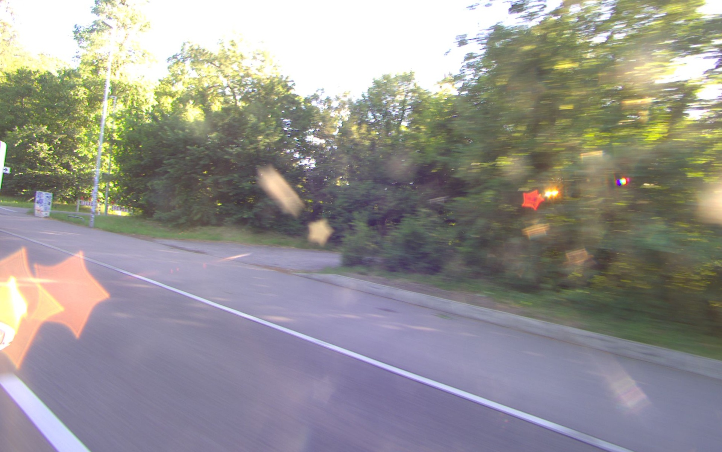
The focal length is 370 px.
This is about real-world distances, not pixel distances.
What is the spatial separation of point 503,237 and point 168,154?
21.1m

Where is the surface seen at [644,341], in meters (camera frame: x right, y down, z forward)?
(5.51, 1.97, 7.24)

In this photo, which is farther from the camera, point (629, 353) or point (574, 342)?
point (574, 342)

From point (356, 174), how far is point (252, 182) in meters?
7.35

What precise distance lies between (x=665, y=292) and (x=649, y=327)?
1.14 meters

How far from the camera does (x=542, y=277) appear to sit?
37.3 ft

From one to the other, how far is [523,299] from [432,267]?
10.2 feet

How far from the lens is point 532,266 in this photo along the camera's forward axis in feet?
35.5

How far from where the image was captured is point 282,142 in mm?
22990

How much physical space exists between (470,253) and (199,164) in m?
17.1

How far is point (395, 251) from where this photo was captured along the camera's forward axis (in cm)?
1158

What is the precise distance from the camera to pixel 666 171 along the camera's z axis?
6933 mm

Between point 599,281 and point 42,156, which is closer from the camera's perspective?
point 599,281

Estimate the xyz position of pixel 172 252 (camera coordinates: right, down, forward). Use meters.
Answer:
(-7.17, 0.58, 13.96)

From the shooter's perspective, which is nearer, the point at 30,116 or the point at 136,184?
the point at 136,184

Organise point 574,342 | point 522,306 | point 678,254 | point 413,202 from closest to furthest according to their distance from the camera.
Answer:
point 678,254 < point 574,342 < point 522,306 < point 413,202

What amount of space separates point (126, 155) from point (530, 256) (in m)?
25.2

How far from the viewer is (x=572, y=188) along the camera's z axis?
7.92 metres

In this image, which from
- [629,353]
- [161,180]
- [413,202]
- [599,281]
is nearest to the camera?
[629,353]

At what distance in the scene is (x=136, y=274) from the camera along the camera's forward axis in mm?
8321

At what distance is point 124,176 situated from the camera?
24382 mm

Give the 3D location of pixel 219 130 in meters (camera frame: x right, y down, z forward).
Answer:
(-8.59, -6.07, 22.30)

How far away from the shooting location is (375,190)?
22.7m
